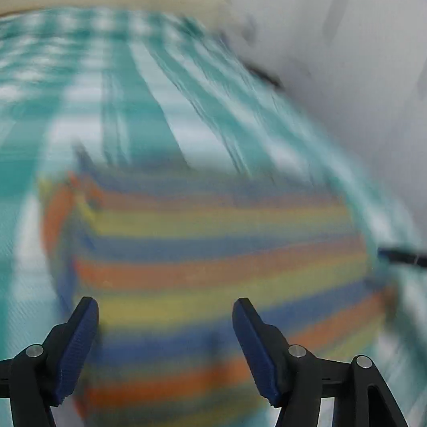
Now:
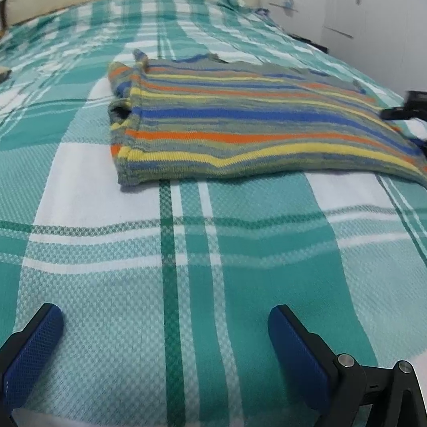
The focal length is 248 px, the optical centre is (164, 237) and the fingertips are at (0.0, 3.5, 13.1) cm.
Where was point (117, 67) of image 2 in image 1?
[59, 195]
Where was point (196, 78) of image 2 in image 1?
[157, 215]
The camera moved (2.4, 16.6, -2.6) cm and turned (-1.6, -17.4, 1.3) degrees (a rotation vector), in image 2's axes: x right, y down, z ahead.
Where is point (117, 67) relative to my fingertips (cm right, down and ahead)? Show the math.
Same point in image 1: (59, 195)
Lens distortion: too large to triangulate
Estimated depth ≈ 22.9 cm
Right of the camera ≈ -5.4 cm
Down from the camera ≈ -19.2 cm
Offset = (right, down, depth) − fingertips = (-5.4, -19.2, 22.9) − (0.0, 3.5, 13.1) = (-5.4, -22.7, 9.8) cm
Between the fingers? no
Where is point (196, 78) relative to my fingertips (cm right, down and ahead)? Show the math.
Same point in image 1: (157, 215)
Lens distortion: too large to triangulate
Estimated depth ≈ 24.1 cm
Right of the camera ≈ 3.6 cm
Down from the camera ≈ -18.3 cm
Offset = (right, down, depth) − fingertips = (3.6, -18.3, 24.1) − (0.0, 3.5, 13.1) = (3.6, -21.8, 11.0) cm
Between the fingers? no
